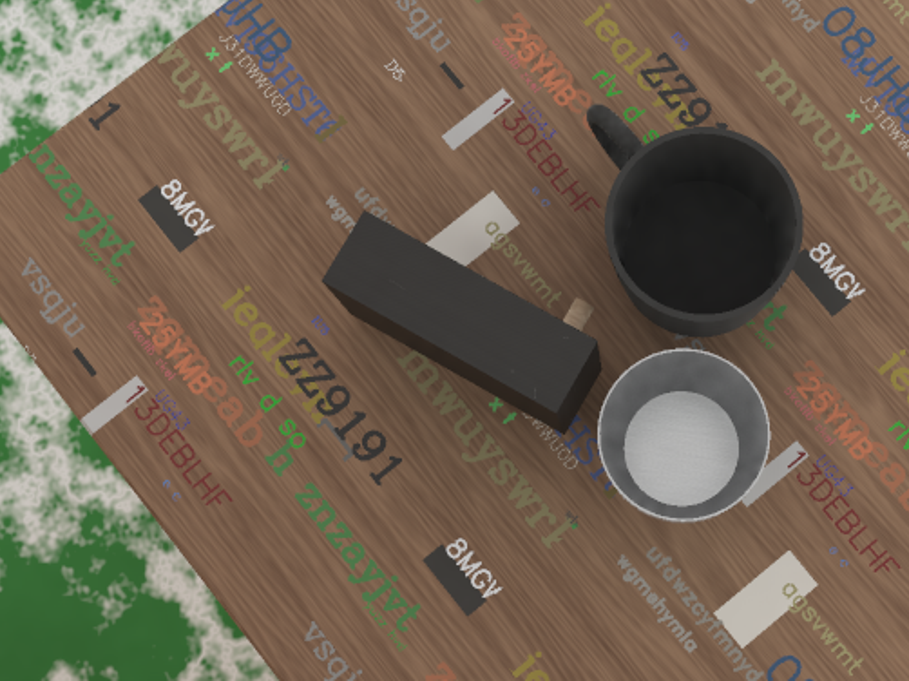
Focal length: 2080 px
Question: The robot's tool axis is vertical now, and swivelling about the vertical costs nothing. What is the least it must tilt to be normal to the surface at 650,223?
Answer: roughly 0°

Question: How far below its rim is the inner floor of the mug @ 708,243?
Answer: roughly 8 cm

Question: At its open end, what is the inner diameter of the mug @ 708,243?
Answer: roughly 9 cm

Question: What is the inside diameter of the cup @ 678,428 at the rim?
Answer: roughly 8 cm

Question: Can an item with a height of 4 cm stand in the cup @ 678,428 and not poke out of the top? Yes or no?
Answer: yes

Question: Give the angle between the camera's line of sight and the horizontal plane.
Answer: roughly 80°

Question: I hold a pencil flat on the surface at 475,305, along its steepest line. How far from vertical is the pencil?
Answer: roughly 90°

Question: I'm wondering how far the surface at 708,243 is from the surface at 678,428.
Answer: roughly 10 cm

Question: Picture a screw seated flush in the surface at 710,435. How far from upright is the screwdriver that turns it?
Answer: roughly 0°

